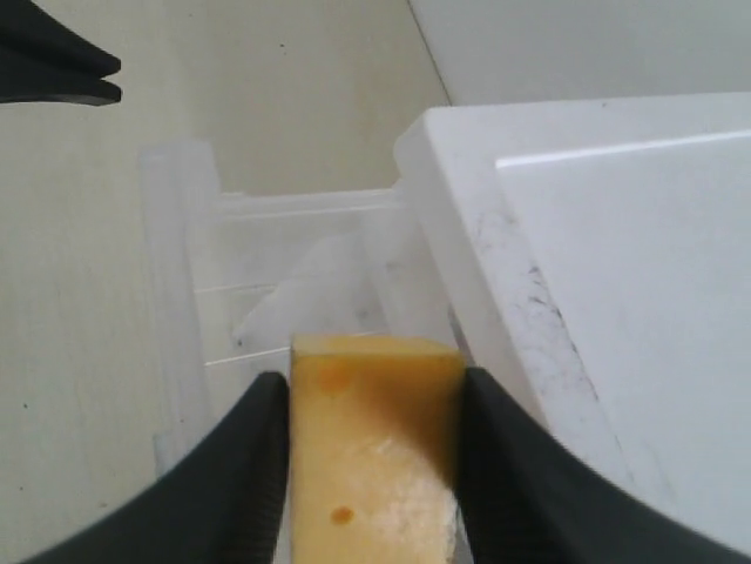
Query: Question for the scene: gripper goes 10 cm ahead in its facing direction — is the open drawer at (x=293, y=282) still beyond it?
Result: Yes
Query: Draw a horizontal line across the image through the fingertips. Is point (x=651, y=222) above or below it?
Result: Above
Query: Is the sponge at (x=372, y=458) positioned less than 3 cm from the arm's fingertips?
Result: Yes
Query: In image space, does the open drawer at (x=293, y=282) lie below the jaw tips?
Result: No
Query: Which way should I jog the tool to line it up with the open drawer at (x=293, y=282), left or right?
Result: left
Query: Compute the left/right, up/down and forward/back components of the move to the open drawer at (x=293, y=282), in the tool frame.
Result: Left 4.9 cm, down 8.0 cm, forward 25.6 cm
